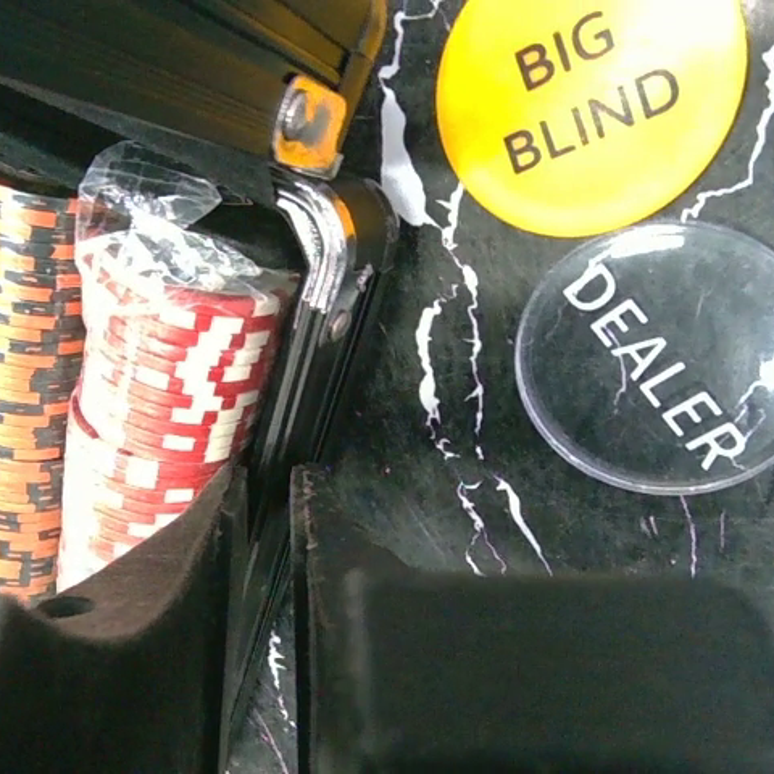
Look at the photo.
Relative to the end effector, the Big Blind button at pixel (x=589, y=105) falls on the right.
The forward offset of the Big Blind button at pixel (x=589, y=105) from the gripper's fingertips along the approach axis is three centimetres.
